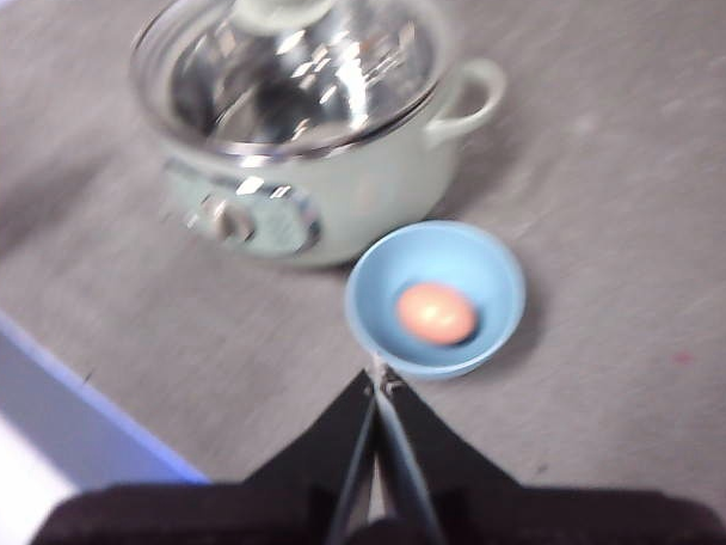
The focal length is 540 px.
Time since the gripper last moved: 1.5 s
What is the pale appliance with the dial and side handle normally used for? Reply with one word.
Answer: Cooking
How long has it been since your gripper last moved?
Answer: 1.5 seconds
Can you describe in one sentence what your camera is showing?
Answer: A pale green electric pot with a clear lid stands on a grey surface beside a blue bowl holding a brown egg, with dark gripper fingers at the bottom edge.
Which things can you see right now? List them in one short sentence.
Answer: I can see an electric pot with a lid, a blue bowl, an egg and my gripper.
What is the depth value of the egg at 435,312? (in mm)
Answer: 389
